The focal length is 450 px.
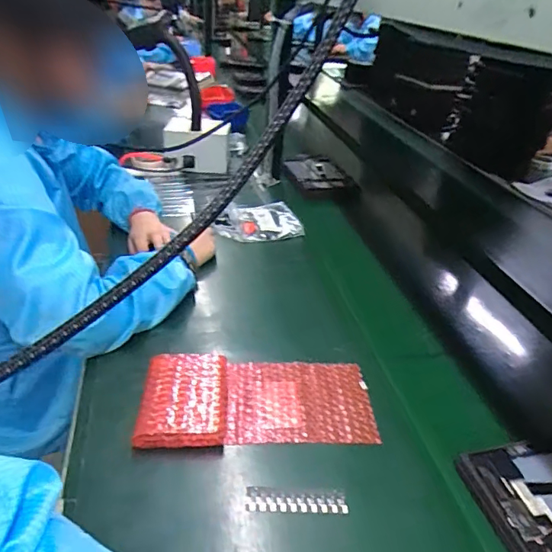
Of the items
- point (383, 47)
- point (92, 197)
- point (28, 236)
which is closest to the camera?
point (28, 236)

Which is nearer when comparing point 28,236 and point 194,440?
point 194,440

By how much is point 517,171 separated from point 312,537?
119.3 cm

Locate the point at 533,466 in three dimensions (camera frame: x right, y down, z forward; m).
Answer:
(0.267, 0.198, 0.470)

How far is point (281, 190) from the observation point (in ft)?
3.56

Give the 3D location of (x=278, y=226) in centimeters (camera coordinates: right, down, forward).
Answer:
(0.5, -9.5, 87.6)

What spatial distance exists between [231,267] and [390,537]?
0.49m

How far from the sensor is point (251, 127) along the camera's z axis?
128.9 cm

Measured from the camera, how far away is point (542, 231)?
1164mm

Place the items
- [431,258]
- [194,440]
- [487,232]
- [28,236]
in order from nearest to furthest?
[194,440] → [28,236] → [487,232] → [431,258]

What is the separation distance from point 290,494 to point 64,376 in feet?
1.54

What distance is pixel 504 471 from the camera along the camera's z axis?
464 millimetres

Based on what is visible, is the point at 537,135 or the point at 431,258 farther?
the point at 431,258

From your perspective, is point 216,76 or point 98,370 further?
point 216,76

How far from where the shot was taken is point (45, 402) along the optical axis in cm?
74.5

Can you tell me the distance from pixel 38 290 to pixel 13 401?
262 mm

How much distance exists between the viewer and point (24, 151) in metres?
0.55

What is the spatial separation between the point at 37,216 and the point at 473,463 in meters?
0.56

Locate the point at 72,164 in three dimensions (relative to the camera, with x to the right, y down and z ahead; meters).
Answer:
(-0.368, -0.202, 0.821)

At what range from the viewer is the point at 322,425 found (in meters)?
0.52

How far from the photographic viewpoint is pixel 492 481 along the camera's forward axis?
0.46 metres

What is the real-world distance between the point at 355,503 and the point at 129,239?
1.827ft

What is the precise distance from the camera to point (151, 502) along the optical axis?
17.18 inches
